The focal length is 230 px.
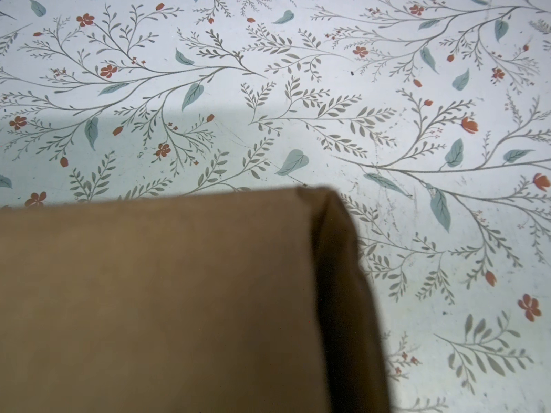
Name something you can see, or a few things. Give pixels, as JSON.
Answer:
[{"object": "cardboard panel", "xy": [141, 304]}]

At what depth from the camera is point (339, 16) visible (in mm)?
254

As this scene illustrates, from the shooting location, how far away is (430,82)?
0.23 meters

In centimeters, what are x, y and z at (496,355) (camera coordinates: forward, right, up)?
(16.4, 15.7, -9.9)

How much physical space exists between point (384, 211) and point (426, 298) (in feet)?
0.23

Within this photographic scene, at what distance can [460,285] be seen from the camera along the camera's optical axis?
0.581ft

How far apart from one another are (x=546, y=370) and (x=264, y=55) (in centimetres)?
33.4

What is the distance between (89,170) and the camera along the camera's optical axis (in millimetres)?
204

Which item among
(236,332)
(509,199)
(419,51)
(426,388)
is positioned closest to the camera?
(236,332)

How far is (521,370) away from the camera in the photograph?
162 mm

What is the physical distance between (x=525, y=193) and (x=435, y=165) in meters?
0.08

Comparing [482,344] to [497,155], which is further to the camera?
[497,155]

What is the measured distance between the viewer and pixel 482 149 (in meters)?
0.21

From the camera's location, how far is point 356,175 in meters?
0.20

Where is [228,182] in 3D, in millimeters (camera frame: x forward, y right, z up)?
(201, -40, 19)

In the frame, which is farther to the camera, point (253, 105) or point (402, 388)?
point (253, 105)

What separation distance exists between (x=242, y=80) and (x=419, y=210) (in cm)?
20.0

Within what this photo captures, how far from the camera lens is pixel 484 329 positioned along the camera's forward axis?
16.9cm
